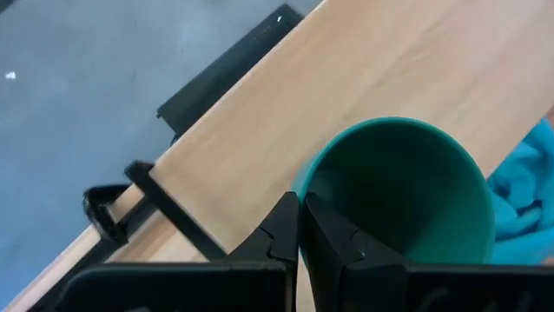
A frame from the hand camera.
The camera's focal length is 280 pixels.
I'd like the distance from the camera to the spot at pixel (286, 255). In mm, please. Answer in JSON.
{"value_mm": 61}
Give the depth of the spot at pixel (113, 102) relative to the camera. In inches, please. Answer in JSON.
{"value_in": 49.8}
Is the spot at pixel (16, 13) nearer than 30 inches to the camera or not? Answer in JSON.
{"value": false}
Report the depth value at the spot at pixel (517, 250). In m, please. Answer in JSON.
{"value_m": 0.342}
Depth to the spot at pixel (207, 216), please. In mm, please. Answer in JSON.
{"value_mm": 219}
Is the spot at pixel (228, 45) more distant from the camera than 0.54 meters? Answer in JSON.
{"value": true}
